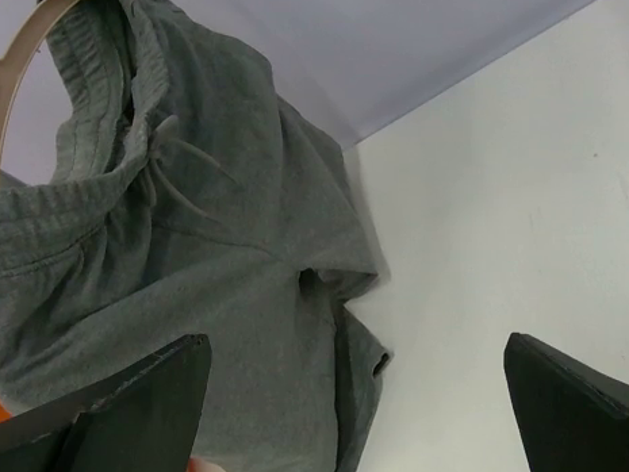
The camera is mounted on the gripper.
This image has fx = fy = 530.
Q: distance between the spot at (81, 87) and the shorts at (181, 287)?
21.0 cm
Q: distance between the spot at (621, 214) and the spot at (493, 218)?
12.4 cm
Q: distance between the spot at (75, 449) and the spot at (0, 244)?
26.0 cm
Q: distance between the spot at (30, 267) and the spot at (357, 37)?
48.4 cm
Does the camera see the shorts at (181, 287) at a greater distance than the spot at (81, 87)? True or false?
false
